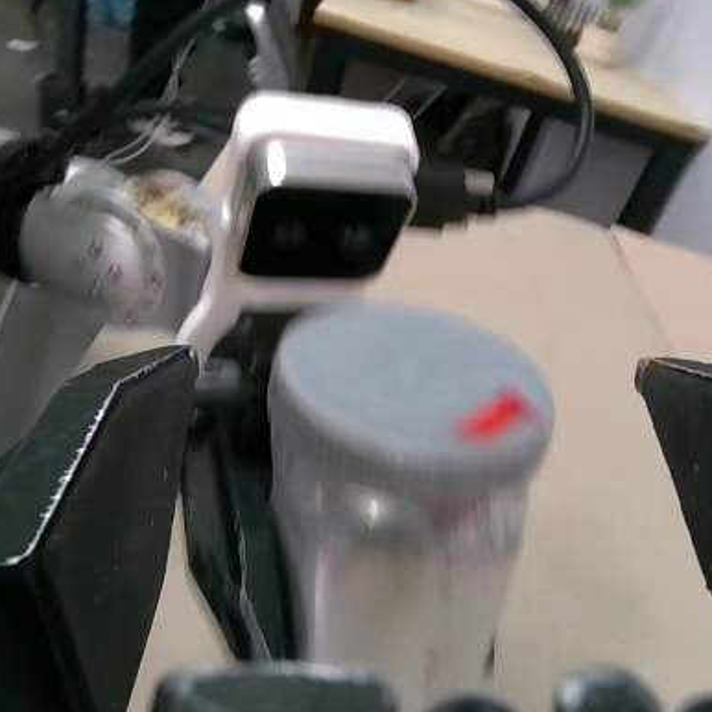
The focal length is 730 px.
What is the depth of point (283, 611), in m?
0.124
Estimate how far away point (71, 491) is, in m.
0.063
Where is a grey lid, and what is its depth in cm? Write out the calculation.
Pixel: (412, 386)
Endpoints: (274, 365), (551, 435)
Span in pixels = sqrt((551 - 274)^2 + (435 - 365)^2) = 286 px
Physical span: about 4.6 cm
Depth = focal length * physical span / span in pixels = 730 * 4.6 / 286 = 11.7 cm
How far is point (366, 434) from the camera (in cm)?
10.5
